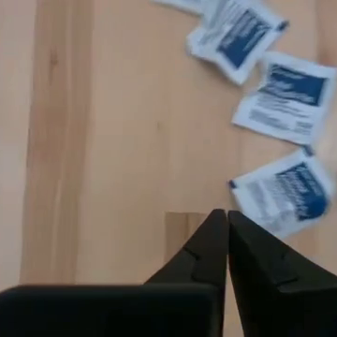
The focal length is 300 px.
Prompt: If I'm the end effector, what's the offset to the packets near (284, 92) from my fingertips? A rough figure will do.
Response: right by 4 cm, then up by 4 cm, then forward by 9 cm

